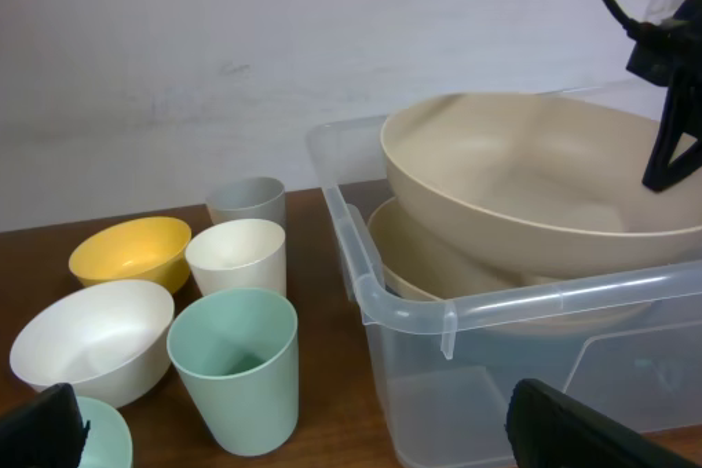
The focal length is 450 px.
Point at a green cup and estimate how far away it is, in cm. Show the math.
Position in the image: (233, 337)
Edge pixels: (230, 289), (235, 454)
Size in pixels = √((235 - 230)² + (454 - 289)²) = 165 px
Actual size ≈ 9.8 cm
Depth = focal length · actual size / size in pixels = 450 · 9.8 / 165 = 26.7 cm
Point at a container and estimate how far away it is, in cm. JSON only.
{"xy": [649, 368], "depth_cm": 20.6}
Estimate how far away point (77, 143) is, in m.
0.569
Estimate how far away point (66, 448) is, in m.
0.089
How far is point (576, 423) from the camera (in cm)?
7.4
